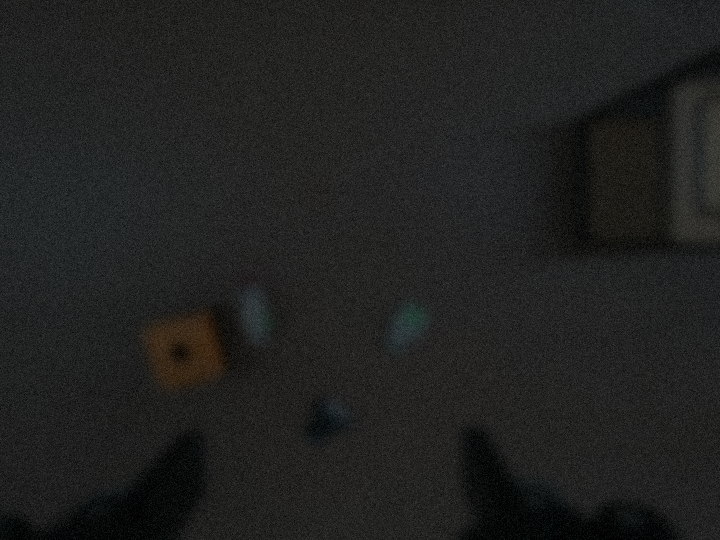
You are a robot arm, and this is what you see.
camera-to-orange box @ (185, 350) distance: 52 cm
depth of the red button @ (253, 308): 54 cm
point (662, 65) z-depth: 55 cm
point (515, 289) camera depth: 58 cm
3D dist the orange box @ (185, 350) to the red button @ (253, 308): 9 cm
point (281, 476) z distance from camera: 60 cm
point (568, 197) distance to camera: 57 cm
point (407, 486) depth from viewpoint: 60 cm
